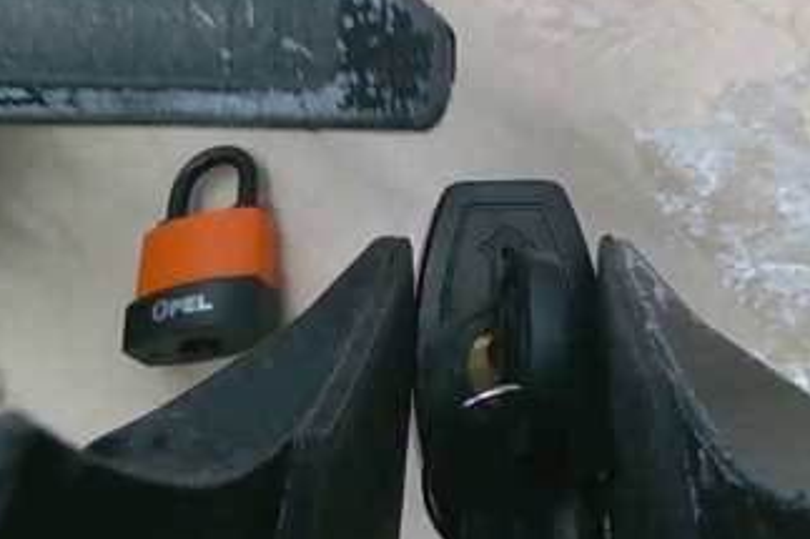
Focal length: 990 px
width of the padlock at 206,302 = 4.4 cm
the padlock at 206,302 range from camera = 29.0 cm
